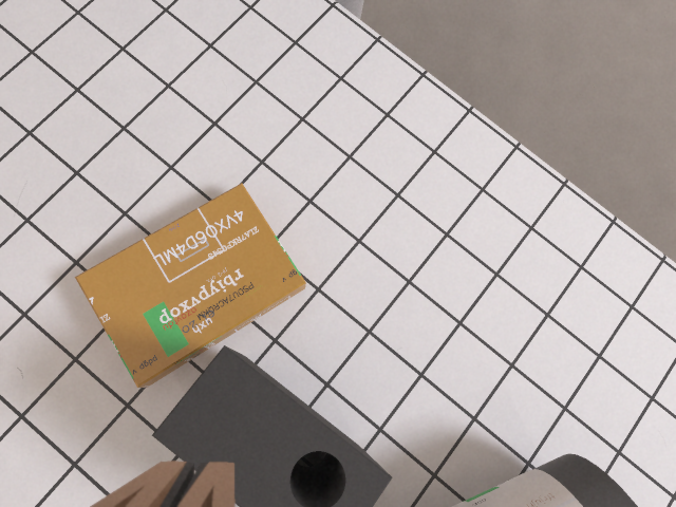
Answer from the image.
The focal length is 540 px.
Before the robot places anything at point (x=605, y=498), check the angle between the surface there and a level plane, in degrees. 49
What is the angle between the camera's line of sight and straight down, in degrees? 14
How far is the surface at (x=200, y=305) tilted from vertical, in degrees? 90
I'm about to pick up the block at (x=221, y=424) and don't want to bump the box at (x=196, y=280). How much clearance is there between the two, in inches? 0.4
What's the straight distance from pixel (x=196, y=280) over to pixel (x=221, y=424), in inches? 3.2
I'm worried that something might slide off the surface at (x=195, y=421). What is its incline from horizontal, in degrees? 0
